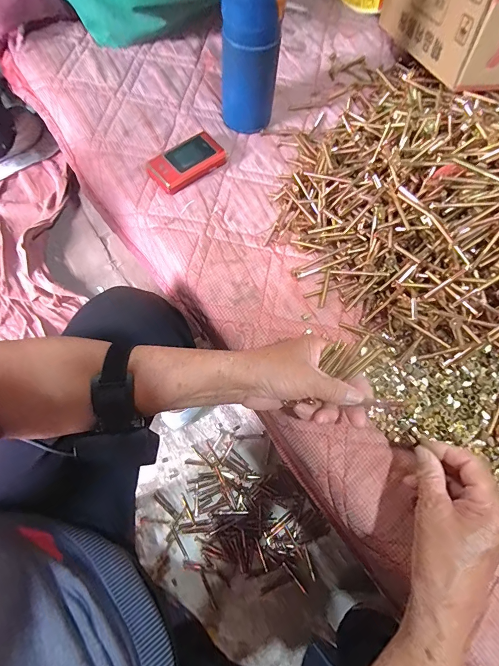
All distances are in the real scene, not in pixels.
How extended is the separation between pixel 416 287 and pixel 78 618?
0.44 meters

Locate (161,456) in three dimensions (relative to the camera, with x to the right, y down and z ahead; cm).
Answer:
(-20.2, 28.6, 80.1)

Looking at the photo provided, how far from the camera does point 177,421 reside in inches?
32.22

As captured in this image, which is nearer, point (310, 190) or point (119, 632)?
point (119, 632)

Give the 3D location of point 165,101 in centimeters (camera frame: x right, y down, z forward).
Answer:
(-12.9, -35.8, 53.7)

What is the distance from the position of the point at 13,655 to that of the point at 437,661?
29.2 cm

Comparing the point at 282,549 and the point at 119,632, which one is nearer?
the point at 119,632

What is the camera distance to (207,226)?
18.00 inches

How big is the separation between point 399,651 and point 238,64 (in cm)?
62.3

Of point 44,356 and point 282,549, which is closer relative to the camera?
point 44,356

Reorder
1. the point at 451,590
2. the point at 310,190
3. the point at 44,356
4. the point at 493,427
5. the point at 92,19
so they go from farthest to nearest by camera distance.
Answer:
the point at 92,19 > the point at 310,190 > the point at 493,427 > the point at 44,356 > the point at 451,590

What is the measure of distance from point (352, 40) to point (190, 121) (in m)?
0.35

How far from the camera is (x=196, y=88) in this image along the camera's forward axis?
552 mm

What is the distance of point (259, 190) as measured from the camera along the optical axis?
1.585ft

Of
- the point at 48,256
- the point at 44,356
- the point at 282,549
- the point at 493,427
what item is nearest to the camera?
the point at 44,356

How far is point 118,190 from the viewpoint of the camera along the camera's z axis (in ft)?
1.58

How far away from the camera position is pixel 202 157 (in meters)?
0.48

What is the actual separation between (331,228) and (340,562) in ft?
2.23

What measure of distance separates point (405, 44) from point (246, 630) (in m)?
1.09

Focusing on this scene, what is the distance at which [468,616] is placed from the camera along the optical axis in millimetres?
249

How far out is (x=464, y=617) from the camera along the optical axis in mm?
249

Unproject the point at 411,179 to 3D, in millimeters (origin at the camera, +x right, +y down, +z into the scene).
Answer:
(196, -185, 419)

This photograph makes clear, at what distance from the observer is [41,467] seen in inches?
14.00
